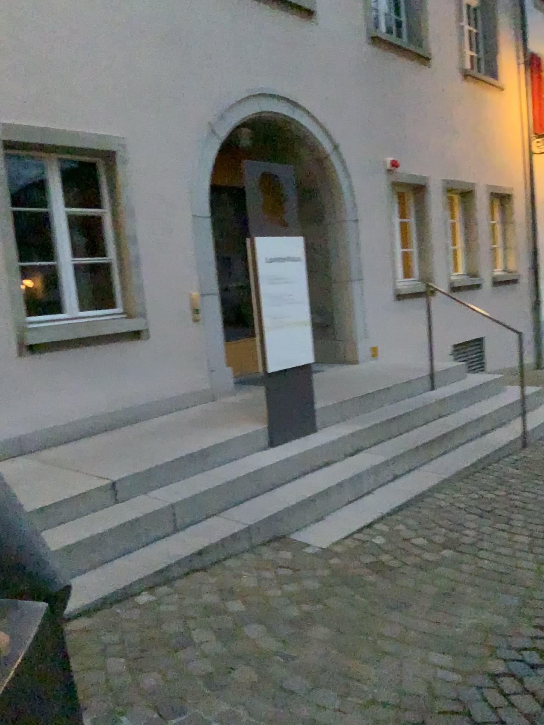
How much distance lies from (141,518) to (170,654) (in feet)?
3.42

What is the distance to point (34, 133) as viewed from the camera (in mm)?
4320

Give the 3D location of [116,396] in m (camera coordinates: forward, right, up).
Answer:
(4.84, -1.24, -0.34)

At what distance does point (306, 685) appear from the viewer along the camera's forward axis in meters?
2.17

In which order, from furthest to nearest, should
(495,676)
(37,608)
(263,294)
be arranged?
(263,294)
(495,676)
(37,608)

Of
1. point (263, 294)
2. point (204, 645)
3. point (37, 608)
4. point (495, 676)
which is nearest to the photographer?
point (37, 608)

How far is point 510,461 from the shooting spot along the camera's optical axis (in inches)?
185

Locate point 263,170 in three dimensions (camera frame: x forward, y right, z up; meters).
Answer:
(4.25, -0.05, 1.30)

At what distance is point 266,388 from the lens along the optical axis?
4332 mm

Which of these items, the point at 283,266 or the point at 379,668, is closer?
the point at 379,668

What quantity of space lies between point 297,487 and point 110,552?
4.34 ft

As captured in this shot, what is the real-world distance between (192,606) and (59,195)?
3304 mm

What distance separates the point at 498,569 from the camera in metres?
3.07

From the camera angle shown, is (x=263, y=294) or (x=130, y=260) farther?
(x=130, y=260)

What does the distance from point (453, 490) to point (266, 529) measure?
148cm

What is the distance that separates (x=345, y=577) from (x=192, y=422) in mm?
1982

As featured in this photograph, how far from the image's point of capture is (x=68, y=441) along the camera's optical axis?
4.43 m

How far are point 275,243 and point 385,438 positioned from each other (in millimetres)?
1817

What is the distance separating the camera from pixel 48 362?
14.5 feet

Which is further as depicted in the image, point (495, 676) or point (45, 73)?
point (45, 73)

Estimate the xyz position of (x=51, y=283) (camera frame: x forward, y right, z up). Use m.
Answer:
(4.58, -1.67, 0.54)

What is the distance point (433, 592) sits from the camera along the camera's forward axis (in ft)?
9.32

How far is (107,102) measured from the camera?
15.4ft
